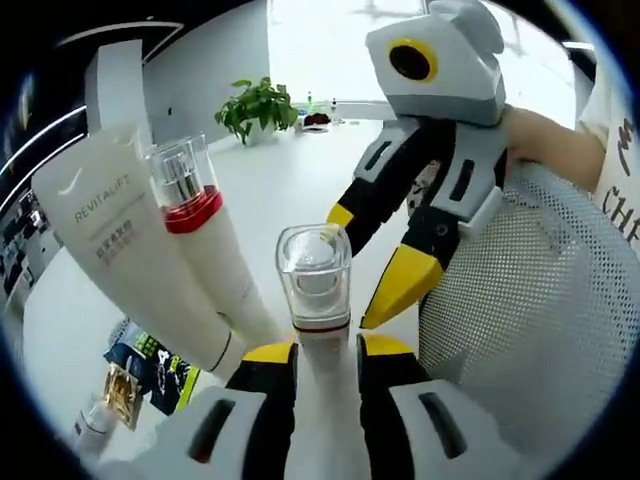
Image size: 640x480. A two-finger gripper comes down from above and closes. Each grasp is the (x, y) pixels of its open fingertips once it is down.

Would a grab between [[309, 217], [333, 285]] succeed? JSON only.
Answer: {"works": false, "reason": "finger_hits_object"}

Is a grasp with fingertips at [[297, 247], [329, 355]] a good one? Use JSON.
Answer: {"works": true}

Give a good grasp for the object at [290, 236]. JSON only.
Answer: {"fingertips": [[264, 302], [368, 279]]}

